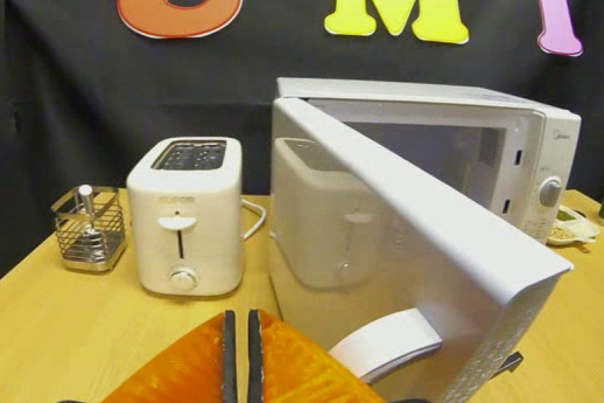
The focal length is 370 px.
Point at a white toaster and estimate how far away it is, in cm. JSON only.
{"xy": [187, 175], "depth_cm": 37.7}
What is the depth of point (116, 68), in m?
0.70
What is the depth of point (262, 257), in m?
0.48
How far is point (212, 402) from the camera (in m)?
0.08
